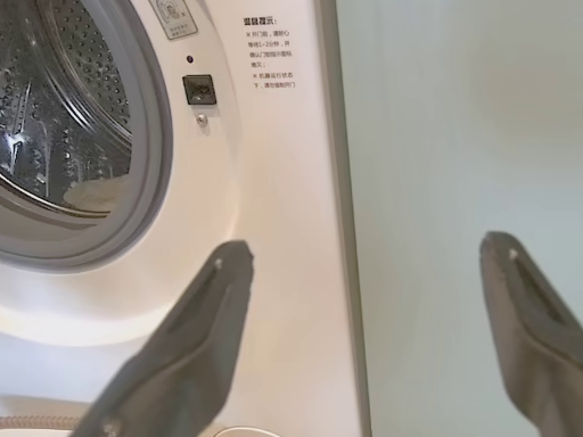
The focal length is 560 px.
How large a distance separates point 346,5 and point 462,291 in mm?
224

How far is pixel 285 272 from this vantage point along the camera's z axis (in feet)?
1.479

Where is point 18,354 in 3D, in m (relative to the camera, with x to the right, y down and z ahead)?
(-0.279, 0.140, 0.624)

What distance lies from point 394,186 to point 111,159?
0.922 ft

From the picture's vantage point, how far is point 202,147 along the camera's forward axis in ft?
1.425

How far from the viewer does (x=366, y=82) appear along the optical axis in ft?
1.145

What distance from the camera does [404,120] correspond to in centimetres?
35.4

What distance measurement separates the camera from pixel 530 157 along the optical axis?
0.341 meters

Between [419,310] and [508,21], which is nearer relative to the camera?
[508,21]

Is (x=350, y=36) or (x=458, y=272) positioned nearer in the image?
(x=350, y=36)

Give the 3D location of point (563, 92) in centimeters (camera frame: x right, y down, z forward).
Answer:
(16.3, -7.5, 31.3)

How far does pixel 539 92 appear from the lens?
0.317 m

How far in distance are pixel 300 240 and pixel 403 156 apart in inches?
4.31

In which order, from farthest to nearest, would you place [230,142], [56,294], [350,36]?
[56,294] > [230,142] > [350,36]

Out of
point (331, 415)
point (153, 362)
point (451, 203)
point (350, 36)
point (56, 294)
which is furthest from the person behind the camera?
point (56, 294)

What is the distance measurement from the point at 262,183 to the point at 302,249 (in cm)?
6.1

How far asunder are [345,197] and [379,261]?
0.056m

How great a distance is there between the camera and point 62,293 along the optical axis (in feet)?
1.895

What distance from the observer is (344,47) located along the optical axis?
0.341m

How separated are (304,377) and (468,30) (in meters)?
0.332

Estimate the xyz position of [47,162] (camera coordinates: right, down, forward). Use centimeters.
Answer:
(-23.7, -5.6, 57.8)

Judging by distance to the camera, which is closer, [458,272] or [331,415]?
[458,272]

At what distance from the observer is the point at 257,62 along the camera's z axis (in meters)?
0.363
